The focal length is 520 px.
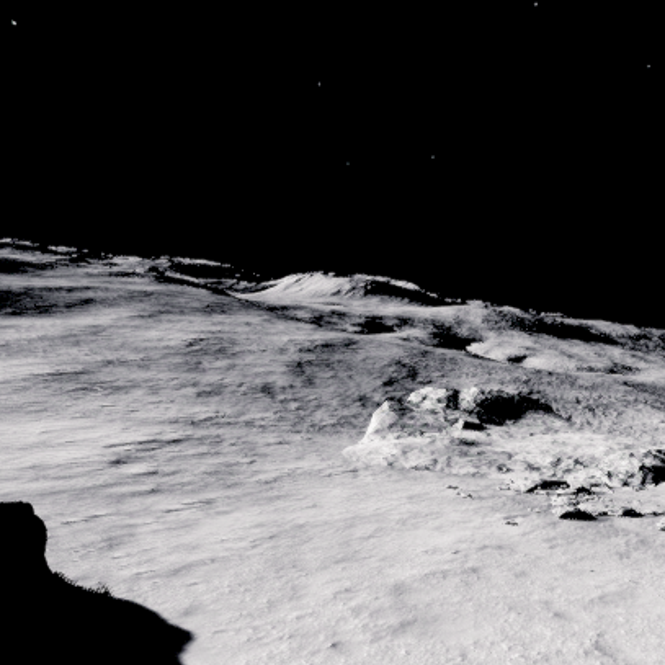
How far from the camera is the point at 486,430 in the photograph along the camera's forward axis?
43.0 meters

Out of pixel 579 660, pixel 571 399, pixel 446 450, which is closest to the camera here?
pixel 579 660

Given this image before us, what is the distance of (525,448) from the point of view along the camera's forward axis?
36645mm

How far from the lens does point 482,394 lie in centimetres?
5093

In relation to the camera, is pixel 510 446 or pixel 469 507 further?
pixel 510 446

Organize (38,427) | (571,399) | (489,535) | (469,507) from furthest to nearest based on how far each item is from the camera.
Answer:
(571,399), (38,427), (469,507), (489,535)

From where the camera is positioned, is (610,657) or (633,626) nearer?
(610,657)

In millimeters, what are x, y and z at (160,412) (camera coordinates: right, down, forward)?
(-14682, 7269, 47058)

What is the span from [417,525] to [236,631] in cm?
866

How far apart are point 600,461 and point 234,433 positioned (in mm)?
25504

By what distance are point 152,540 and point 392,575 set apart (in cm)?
710

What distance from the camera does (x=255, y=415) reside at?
163 feet

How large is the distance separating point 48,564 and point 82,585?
2.06m

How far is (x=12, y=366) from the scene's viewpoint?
65.9 metres

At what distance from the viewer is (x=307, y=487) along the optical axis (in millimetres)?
23113

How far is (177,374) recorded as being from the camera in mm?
67096

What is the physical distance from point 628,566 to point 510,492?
39.1 feet

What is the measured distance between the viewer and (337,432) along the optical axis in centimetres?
4667

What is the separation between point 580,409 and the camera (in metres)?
67.6

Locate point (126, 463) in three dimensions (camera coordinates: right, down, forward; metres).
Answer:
(-10.24, 6.77, 27.39)

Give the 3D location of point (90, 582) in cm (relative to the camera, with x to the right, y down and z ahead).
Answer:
(-510, 542, 1163)

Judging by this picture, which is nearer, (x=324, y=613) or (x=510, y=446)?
(x=324, y=613)

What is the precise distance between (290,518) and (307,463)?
44.0 ft
